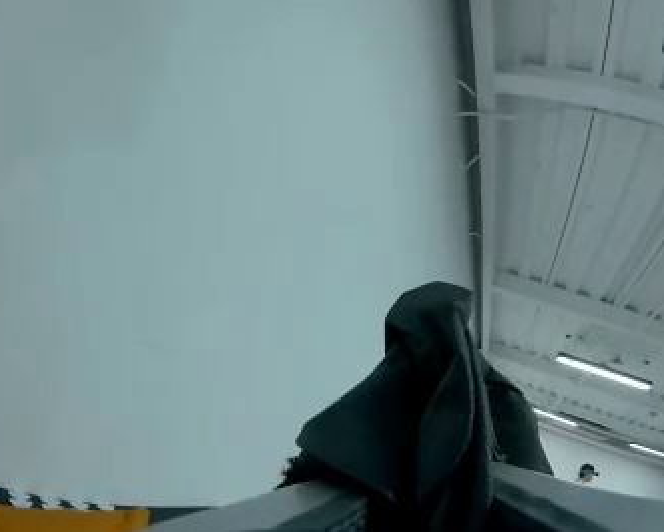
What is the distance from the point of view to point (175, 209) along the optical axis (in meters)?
0.589

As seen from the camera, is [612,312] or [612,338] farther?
[612,338]

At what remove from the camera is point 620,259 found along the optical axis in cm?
156.6

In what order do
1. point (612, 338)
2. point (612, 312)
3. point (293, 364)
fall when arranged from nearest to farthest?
point (293, 364) → point (612, 312) → point (612, 338)

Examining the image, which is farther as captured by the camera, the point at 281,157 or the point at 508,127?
the point at 508,127

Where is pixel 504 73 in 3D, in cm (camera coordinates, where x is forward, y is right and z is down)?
(117.7, 73.4, -94.7)

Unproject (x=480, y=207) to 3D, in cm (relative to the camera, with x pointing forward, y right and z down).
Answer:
(207.8, 107.7, -46.8)

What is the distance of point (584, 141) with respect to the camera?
4.089 feet

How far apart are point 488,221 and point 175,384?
2018mm

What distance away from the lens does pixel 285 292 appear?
863 mm

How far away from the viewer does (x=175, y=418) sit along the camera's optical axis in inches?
25.34

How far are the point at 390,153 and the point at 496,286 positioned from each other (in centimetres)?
202.1

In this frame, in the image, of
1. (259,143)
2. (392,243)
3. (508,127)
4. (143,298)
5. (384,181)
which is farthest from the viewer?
(508,127)

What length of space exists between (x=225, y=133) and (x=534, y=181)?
1.834m

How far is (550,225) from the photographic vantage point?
182.0 centimetres

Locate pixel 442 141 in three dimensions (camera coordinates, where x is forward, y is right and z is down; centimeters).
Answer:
(139.8, 50.9, -63.0)

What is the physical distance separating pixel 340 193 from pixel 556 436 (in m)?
6.641

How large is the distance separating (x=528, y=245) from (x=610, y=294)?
0.882 m

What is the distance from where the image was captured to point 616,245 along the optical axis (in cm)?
151.6

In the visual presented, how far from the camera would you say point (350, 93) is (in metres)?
0.861

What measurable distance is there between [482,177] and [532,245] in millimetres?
870

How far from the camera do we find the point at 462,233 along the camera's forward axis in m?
1.984
